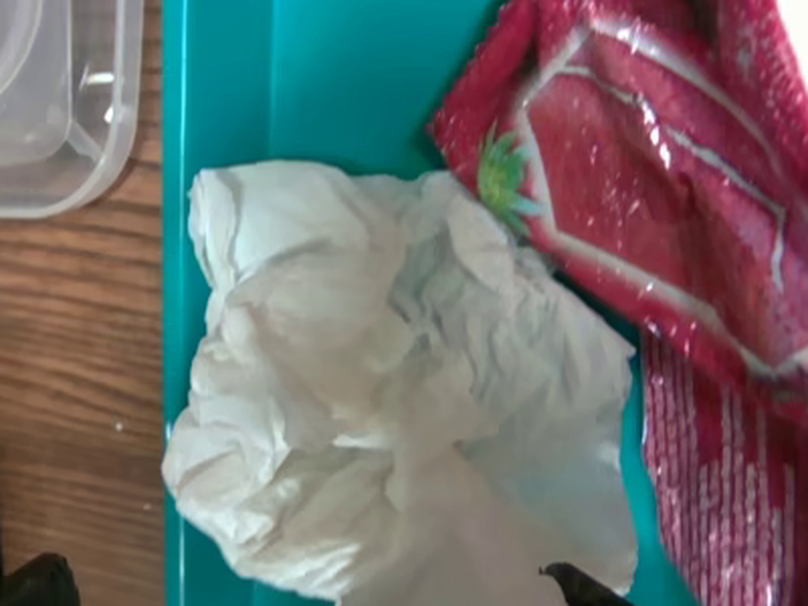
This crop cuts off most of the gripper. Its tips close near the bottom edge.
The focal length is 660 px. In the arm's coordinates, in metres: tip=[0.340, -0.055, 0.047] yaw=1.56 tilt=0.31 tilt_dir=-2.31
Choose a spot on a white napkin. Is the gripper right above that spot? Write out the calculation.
White napkin: pixel (392, 465)
Where the gripper would land: (317, 552)
Gap right in the image ≈ 0.011 m
Gap up in the image ≈ 0.015 m
Image right, in the arm's axes = (cos(yaw), sin(yaw)) = (cos(1.56), sin(1.56)) = (0.011, 1.000)
Image up, in the arm's axes = (-sin(yaw), cos(yaw)) = (-1.000, 0.011)
Move = gap right * image right + gap up * image up = 0.011 * (0.011, 1.000) + 0.015 * (-1.000, 0.011) = (-0.015, 0.011) m
New position = tip + move = (0.340, -0.055) + (-0.015, 0.011) = (0.325, -0.044) m
Distance to move = sqrt((-0.015)^2 + 0.011^2) = 0.019 m
Lined up (within 0.02 m)? 0.019 < 0.02, so yes
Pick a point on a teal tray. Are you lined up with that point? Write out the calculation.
Teal tray: pixel (308, 77)
Where the gripper would land: (317, 552)
Gap right in the image ≈ -0.012 m
Gap up in the image ≈ 0.078 m
Image right, in the arm's axes = (cos(yaw), sin(yaw)) = (cos(1.56), sin(1.56)) = (0.011, 1.000)
Image up, in the arm's axes = (-sin(yaw), cos(yaw)) = (-1.000, 0.011)
Move = gap right * image right + gap up * image up = -0.012 * (0.011, 1.000) + 0.078 * (-1.000, 0.011) = (-0.078, -0.011) m
New position = tip + move = (0.340, -0.055) + (-0.078, -0.011) = (0.262, -0.066) m
Distance to move = sqrt((-0.078)^2 + (-0.011)^2) = 0.079 m
Lined up (within 0.02 m)? 0.079 >= 0.02, so no
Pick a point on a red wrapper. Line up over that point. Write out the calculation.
Red wrapper: pixel (625, 126)
Where the gripper would land: (317, 552)
Gap right in the image ≈ 0.041 m
Gap up in the image ≈ 0.066 m
Image right, in the arm's axes = (cos(yaw), sin(yaw)) = (cos(1.56), sin(1.56)) = (0.011, 1.000)
Image up, in the arm's axes = (-sin(yaw), cos(yaw)) = (-1.000, 0.011)
Move = gap right * image right + gap up * image up = 0.041 * (0.011, 1.000) + 0.066 * (-1.000, 0.011) = (-0.066, 0.042) m
New position = tip + move = (0.340, -0.055) + (-0.066, 0.042) = (0.274, -0.013) m
Distance to move = sqrt((-0.066)^2 + 0.042^2) = 0.078 m
Lined up already (within 0.02 m)? 0.078 >= 0.02, so no
